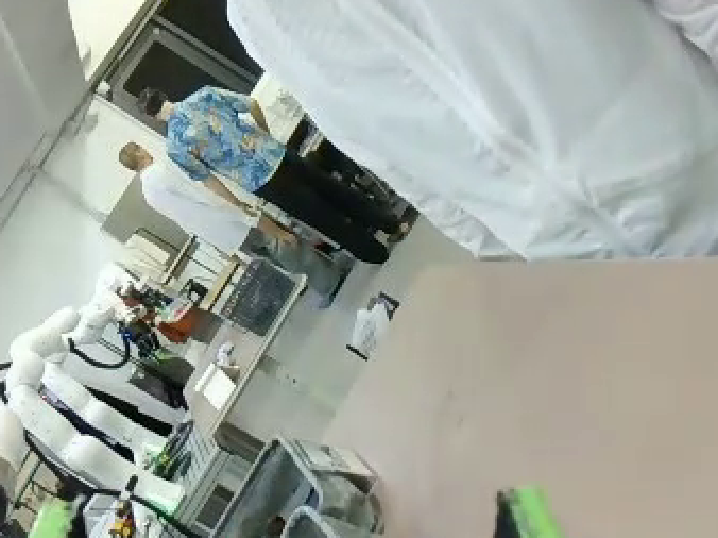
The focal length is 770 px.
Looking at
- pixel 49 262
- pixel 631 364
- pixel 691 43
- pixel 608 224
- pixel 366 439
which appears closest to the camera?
pixel 631 364

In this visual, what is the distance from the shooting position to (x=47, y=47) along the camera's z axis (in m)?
4.663

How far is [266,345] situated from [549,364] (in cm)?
184.6

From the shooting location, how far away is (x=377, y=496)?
2.715 feet

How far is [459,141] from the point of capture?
30.35 inches

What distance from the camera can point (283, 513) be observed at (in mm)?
1003

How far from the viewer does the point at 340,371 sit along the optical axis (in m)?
3.906

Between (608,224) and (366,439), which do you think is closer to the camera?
(608,224)

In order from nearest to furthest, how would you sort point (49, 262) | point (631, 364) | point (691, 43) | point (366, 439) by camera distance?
point (631, 364), point (691, 43), point (366, 439), point (49, 262)

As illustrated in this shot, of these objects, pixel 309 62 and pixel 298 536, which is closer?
pixel 298 536

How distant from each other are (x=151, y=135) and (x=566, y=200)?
210.72 inches

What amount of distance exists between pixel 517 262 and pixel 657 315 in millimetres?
301

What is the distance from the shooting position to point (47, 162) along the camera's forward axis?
5.449 m

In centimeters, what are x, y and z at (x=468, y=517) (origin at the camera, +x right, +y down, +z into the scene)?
(9.9, 21.6, 64.2)

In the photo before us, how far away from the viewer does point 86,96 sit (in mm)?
5559

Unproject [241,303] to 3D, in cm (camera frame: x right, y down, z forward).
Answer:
(-41.6, 12.0, 268.6)

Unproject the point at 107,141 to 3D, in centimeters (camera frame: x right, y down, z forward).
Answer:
(-190.8, -98.8, 557.4)

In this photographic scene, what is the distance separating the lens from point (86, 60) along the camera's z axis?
5.375 metres

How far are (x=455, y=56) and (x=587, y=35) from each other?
0.124 metres

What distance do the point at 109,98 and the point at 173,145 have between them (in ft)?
4.220

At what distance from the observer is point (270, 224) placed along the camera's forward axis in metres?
5.001

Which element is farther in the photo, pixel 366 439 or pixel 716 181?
pixel 366 439

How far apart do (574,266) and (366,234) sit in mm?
4280
